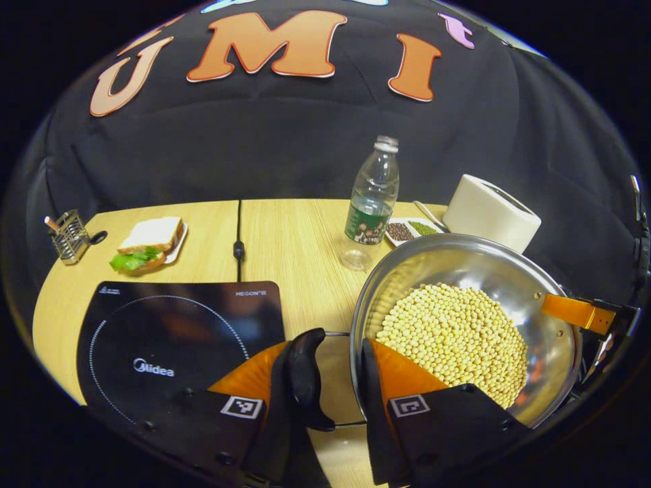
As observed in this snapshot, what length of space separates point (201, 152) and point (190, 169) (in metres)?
0.060

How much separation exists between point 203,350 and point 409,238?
0.395 meters

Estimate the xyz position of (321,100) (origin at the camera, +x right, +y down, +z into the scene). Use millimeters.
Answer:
(-8, -394, 417)

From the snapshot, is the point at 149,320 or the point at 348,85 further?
the point at 348,85

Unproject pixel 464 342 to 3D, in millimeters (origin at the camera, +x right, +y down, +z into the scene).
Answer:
(129, 103, 151)

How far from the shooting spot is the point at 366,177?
24.5cm

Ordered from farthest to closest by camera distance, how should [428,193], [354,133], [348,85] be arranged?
[428,193] > [354,133] > [348,85]

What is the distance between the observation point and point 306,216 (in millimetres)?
462

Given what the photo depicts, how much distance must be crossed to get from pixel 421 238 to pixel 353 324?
11.7 cm

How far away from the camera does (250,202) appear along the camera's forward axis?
0.495 m

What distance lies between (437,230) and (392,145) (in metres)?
0.297

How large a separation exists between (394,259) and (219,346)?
6.88 inches

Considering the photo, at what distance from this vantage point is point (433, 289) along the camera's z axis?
0.679 feet

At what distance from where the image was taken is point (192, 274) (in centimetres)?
28.1

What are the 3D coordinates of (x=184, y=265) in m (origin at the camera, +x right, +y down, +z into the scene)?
(-0.224, 0.038, 0.293)

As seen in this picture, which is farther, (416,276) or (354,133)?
(354,133)

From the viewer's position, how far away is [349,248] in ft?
1.013

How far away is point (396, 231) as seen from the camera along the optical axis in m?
0.421

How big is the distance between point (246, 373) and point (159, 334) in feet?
0.456

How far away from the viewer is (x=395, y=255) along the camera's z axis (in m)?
0.171

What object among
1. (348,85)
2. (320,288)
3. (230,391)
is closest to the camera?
(230,391)

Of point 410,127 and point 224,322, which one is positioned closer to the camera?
point 224,322

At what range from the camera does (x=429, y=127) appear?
515mm
